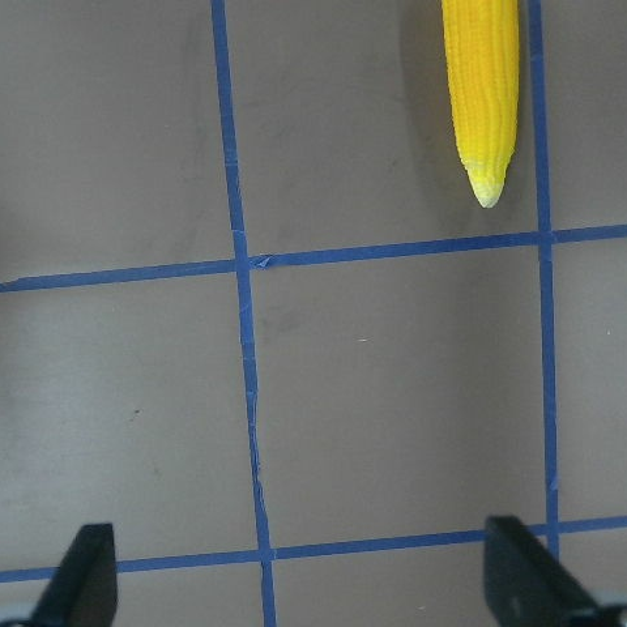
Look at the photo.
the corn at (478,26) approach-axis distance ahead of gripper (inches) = 11
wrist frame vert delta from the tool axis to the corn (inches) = 9 up
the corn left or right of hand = right
